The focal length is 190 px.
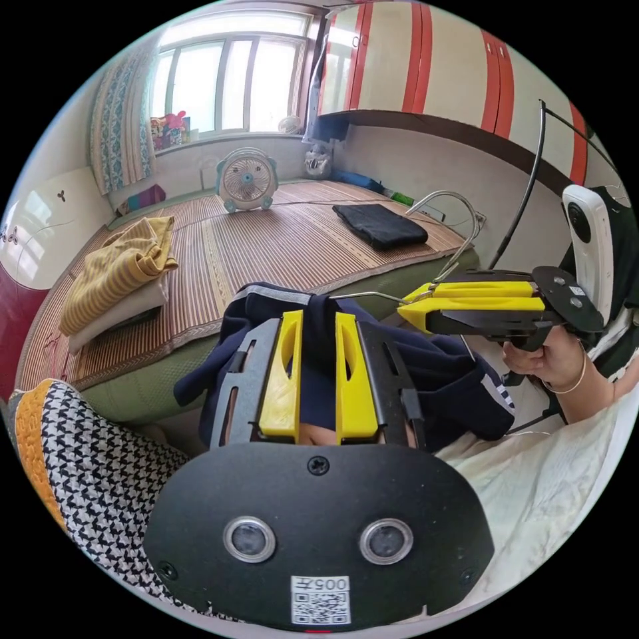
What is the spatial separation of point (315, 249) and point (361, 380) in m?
0.515

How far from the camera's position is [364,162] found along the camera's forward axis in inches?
51.49

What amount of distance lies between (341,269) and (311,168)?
5.049 feet

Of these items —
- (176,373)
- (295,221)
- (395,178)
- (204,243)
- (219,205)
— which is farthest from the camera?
(395,178)

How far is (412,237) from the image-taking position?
1.985 feet

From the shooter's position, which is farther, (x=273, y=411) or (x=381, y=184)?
(x=381, y=184)

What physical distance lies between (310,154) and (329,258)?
1582 millimetres

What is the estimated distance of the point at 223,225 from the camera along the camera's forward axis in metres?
0.604

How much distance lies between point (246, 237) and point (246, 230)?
64mm

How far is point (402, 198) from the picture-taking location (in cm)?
122.6

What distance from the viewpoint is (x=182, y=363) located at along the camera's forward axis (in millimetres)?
281

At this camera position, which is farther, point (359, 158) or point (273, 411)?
point (359, 158)

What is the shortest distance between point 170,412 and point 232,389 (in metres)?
0.359

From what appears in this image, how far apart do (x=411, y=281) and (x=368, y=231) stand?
0.677 feet

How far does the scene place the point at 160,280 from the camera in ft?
0.910

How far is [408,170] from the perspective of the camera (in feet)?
3.497

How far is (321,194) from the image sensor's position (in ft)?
3.359

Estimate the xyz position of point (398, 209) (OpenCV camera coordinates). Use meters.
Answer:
(0.474, -0.694, 0.969)

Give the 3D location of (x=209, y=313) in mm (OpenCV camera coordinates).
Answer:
(-226, -19, 339)

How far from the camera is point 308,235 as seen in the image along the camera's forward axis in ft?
1.916

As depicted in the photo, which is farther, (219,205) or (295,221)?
(219,205)

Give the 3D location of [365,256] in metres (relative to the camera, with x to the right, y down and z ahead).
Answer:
(0.132, -0.198, 0.532)

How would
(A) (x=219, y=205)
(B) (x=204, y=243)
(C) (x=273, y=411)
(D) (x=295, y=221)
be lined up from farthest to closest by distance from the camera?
(A) (x=219, y=205), (D) (x=295, y=221), (B) (x=204, y=243), (C) (x=273, y=411)
